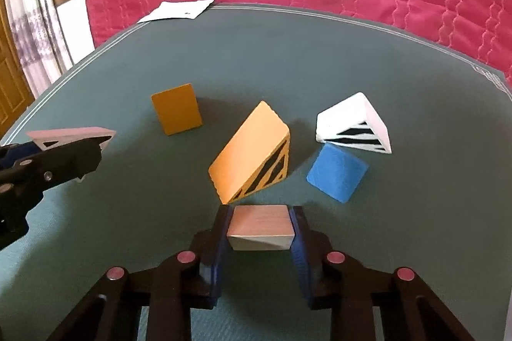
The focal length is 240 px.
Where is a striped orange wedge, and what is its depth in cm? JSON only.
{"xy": [247, 152], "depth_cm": 13.3}
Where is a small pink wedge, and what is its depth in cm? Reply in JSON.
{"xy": [260, 222], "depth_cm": 10.8}
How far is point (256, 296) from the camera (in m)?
0.10
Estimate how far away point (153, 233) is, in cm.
12.5
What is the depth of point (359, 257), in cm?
11.3
